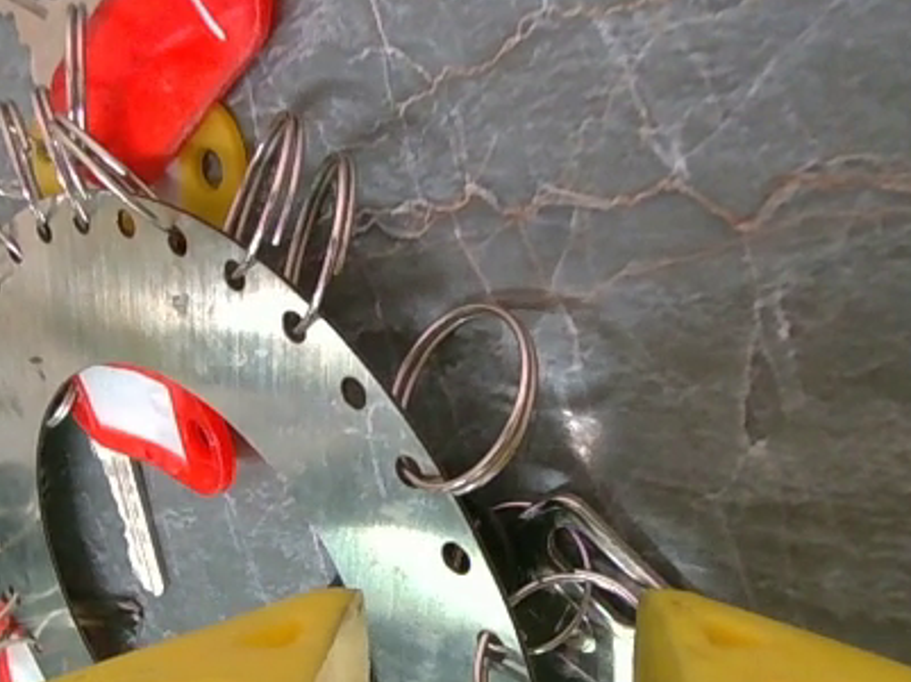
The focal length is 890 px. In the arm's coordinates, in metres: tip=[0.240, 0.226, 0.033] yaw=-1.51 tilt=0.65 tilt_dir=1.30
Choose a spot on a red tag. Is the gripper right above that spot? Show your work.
Red tag: at (180, 23)
Going straight down, the gripper lands at: (579, 565)
Error right in the picture ≈ -0.059 m
Error up in the picture ≈ 0.063 m
Picture right, in the arm's axes = (cos(yaw), sin(yaw)) = (cos(-1.51), sin(-1.51)) = (0.061, -0.998)
Picture up, in the arm's axes = (-sin(yaw), cos(yaw)) = (0.998, 0.061)
Move = error right × picture right + error up × picture up = -0.059 × (0.061, -0.998) + 0.063 × (0.998, 0.061) = (0.059, 0.063) m
Target = tip + move = (0.240, 0.226) + (0.059, 0.063) = (0.299, 0.289) m
Length of the move = √(0.059² + 0.063²) = 0.086 m
Lined up (within 0.02 m)? 0.086 ≥ 0.02, so no
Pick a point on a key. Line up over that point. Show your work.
Key: at (39, 17)
Going straight down, the gripper lands at: (579, 565)
Error right in the picture ≈ -0.103 m
Error up in the picture ≈ 0.065 m
Picture right, in the arm's axes = (cos(yaw), sin(yaw)) = (cos(-1.51), sin(-1.51)) = (0.061, -0.998)
Picture up, in the arm's axes = (-sin(yaw), cos(yaw)) = (0.998, 0.061)
Move = error right × picture right + error up × picture up = -0.103 × (0.061, -0.998) + 0.065 × (0.998, 0.061) = (0.059, 0.107) m
Target = tip + move = (0.240, 0.226) + (0.059, 0.107) = (0.299, 0.333) m
Length of the move = √(0.059² + 0.107²) = 0.122 m
Lined up already (within 0.02 m)? 0.122 ≥ 0.02, so no
